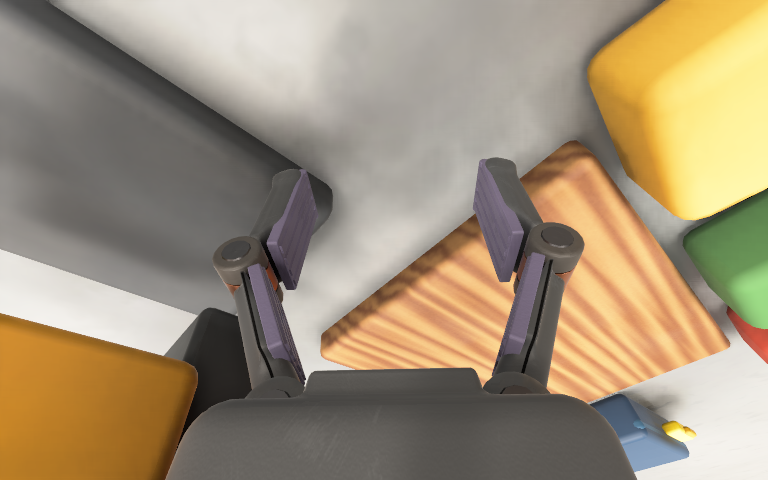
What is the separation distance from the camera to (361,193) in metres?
0.18

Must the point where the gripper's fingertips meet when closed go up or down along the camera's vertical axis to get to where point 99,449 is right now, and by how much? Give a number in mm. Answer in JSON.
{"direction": "down", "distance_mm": 61}

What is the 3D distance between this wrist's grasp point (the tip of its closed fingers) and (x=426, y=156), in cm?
4.4

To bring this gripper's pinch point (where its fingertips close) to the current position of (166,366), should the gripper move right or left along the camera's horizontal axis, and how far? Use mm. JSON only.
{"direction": "left", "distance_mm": 63}

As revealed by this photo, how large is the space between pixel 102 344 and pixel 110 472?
0.03 meters

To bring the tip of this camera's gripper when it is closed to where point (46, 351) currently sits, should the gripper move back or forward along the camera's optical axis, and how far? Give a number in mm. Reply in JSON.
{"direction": "back", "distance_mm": 59}

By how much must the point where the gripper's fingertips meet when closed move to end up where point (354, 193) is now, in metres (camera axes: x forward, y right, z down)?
(0.042, -0.020, -0.009)

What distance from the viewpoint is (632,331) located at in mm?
264

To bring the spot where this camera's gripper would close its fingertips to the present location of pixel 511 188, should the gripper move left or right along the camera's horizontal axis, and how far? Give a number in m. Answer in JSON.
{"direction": "right", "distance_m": 0.040}

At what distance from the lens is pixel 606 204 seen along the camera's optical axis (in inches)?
6.77

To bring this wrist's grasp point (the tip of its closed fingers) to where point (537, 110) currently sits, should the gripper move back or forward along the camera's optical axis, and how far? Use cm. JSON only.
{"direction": "forward", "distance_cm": 2.0}

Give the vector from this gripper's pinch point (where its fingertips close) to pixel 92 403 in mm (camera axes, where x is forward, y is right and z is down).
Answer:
(-59, -70, 53)

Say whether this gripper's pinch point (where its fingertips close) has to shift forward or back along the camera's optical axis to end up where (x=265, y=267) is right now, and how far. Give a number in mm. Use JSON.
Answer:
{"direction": "back", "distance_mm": 31}

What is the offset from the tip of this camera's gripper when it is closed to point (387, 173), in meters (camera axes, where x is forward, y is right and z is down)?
(0.036, -0.002, -0.019)

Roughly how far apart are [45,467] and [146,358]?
2.7 cm

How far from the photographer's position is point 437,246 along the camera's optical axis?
0.21m

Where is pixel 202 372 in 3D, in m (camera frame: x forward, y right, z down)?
(0.111, -0.060, 0.044)

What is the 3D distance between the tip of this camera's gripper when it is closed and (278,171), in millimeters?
55

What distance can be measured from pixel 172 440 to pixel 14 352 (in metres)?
0.04

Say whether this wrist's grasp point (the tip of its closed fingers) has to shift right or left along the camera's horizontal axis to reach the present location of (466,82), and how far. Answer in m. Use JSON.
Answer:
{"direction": "right", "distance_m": 0.032}
